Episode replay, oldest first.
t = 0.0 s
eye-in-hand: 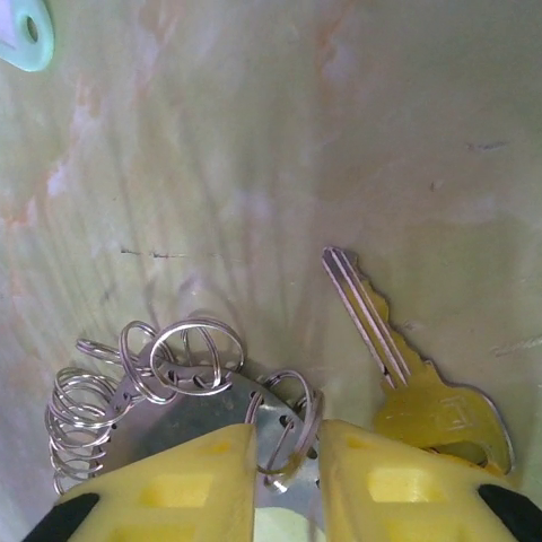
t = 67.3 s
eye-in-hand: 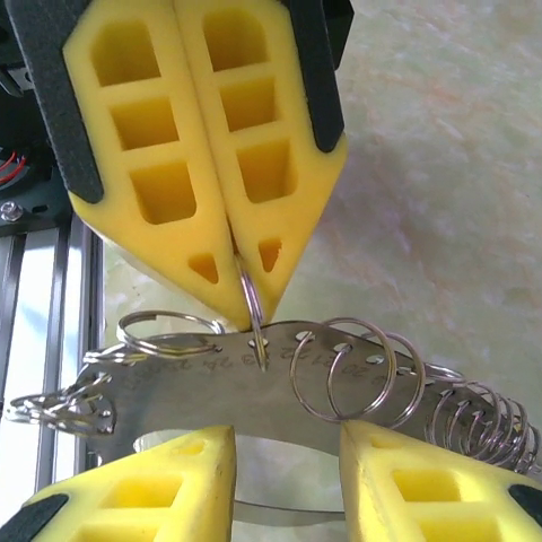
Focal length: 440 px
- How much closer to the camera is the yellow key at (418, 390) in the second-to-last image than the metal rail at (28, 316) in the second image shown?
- 0.177 m
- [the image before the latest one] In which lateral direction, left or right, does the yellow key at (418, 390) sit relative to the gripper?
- right
